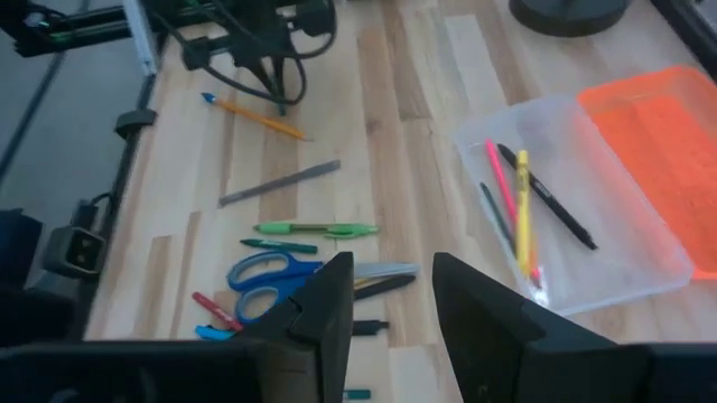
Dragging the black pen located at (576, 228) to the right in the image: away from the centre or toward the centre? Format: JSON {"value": "away from the centre"}
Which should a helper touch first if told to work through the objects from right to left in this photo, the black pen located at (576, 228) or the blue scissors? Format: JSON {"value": "the black pen"}
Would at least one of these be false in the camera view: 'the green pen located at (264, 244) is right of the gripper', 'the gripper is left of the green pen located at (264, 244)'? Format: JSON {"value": "yes"}
